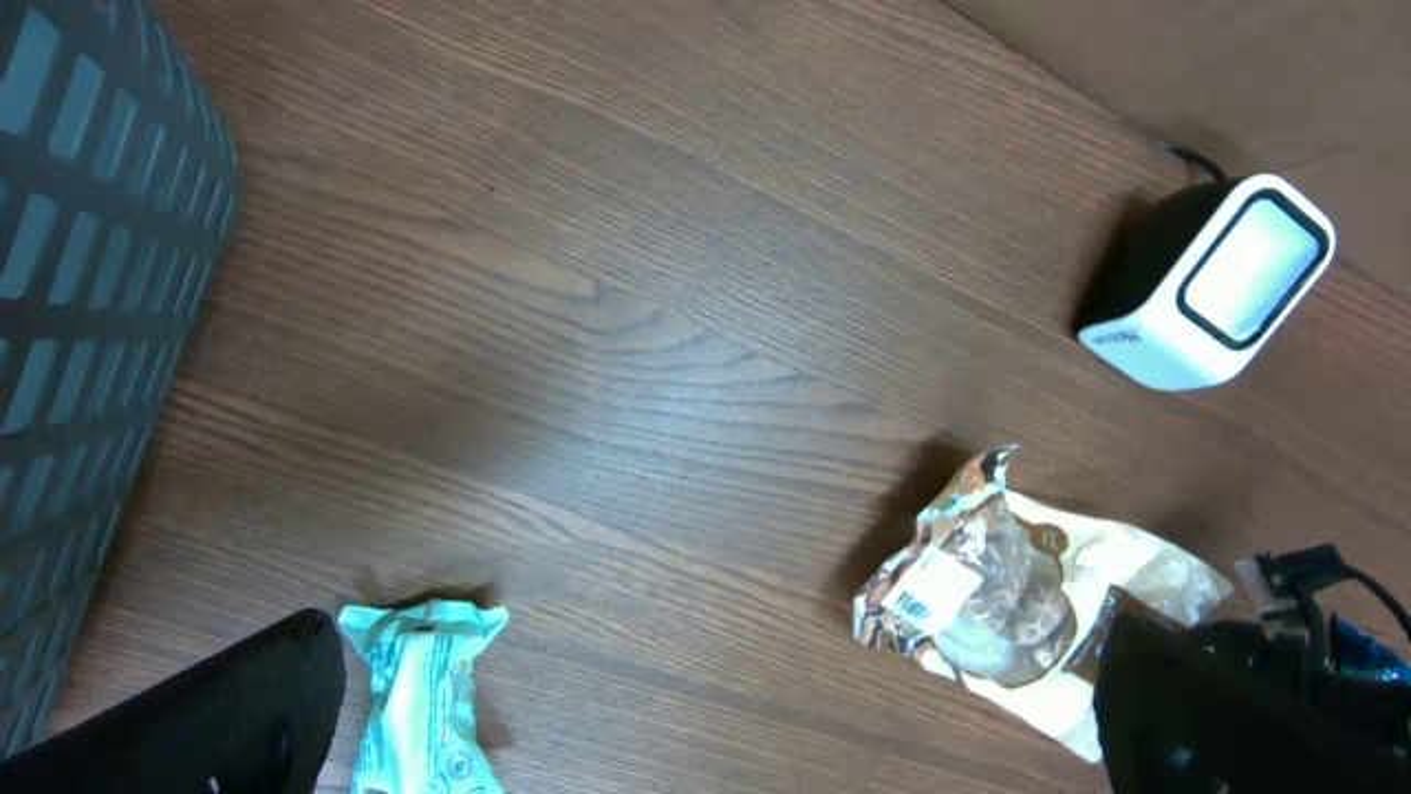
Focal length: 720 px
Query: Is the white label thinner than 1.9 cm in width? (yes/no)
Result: No.
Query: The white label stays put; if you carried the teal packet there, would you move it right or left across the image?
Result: Right.
